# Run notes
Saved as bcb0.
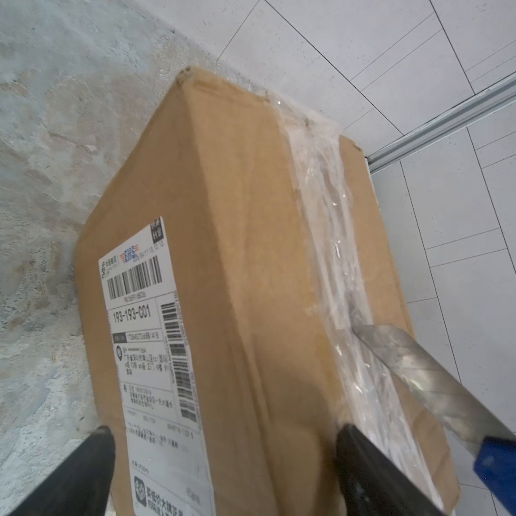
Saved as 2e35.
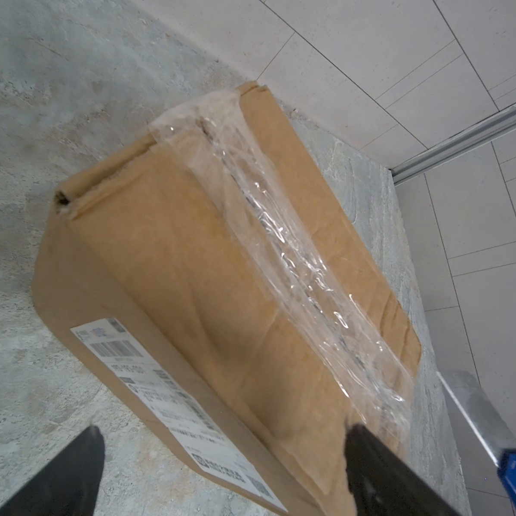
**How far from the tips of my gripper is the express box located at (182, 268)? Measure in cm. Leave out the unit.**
5.4

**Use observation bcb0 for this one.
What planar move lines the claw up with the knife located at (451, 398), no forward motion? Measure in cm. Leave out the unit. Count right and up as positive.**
(8.3, 0.5)

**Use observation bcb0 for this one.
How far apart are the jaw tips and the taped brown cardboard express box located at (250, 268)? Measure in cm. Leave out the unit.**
5.4

